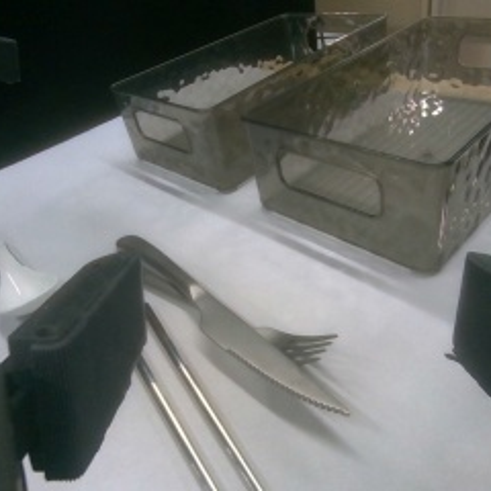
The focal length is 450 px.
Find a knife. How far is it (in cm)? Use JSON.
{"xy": [226, 328], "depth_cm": 24.1}
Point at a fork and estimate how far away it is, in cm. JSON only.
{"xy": [303, 346], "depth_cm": 24.1}
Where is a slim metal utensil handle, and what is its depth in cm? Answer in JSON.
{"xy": [234, 453], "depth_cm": 20.1}
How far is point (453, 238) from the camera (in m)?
0.264
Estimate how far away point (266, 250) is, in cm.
31.2
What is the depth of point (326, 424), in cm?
20.5
